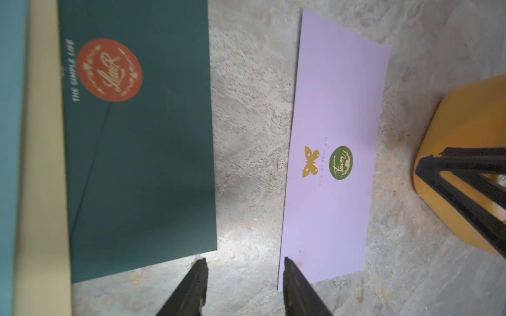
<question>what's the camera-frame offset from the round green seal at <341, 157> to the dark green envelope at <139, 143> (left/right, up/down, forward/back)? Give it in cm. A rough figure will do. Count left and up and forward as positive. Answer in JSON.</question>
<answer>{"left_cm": 15, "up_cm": 1, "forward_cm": -6}</answer>
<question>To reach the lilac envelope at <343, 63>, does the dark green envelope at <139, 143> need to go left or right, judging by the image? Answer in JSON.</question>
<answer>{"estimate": "right"}</answer>
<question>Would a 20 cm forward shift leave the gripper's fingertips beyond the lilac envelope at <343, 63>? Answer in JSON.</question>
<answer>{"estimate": true}</answer>
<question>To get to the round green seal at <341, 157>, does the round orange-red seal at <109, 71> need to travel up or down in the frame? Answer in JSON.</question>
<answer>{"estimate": "down"}</answer>
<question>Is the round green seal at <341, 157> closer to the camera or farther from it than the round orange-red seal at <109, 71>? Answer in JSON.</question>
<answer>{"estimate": "farther"}</answer>
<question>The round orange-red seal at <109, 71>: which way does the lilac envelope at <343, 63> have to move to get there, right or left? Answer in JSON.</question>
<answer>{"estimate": "left"}</answer>
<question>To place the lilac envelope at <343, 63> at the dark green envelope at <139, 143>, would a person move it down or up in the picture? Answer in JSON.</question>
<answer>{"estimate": "down"}</answer>
